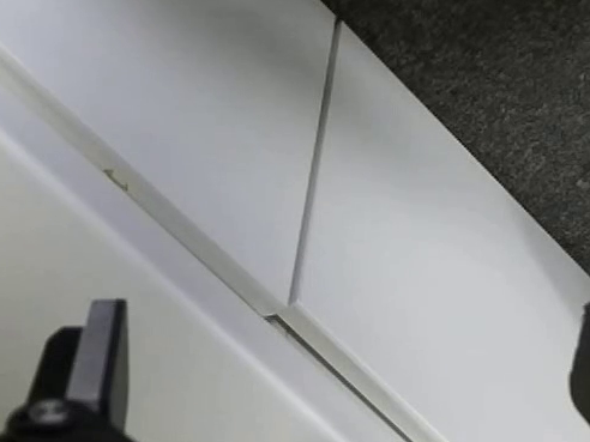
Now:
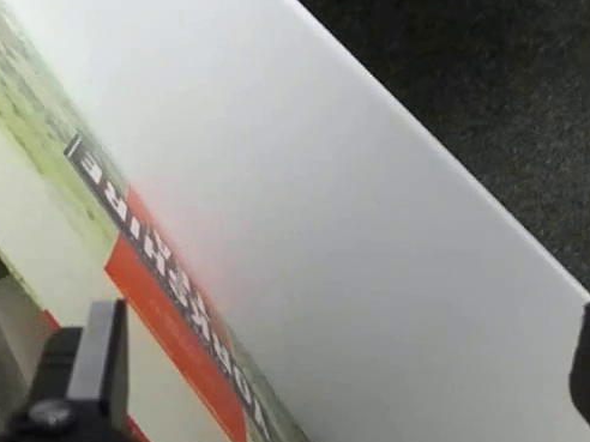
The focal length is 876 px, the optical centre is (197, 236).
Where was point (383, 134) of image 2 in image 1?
[11, 196]
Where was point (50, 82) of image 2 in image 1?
out of view
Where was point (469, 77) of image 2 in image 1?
out of view
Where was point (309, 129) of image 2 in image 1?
out of view
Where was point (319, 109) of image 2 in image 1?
out of view
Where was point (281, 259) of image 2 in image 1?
out of view
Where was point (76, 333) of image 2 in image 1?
on the gripper
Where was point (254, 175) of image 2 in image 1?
out of view
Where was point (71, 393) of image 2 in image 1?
on the gripper
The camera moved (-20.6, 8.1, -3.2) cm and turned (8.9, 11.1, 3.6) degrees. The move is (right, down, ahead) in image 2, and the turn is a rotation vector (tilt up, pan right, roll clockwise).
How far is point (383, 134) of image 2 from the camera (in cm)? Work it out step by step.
Match in image 1: (11, 196)
Lens distortion: small
With the camera's turn undone = (11, 196) rotated by (-8.9, -11.1, -3.6) degrees = (-176, 353)
Disparity in x = -176 - 383 = -559 px
Pixels from centre = -176 - 197 = -373 px
Depth = (focal length · move right - pixels from centre · move ahead) / disparity = (876 · (-20.6) - (-373) · (-3.2)) / (-559) = (-18045.6 - 1193.6) / (-559) = -19239.2 / (-559) = 34.4 cm
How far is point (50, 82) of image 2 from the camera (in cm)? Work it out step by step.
Match in image 1: out of view, so can't triangulate
Estimated depth ≈ 31.4 cm
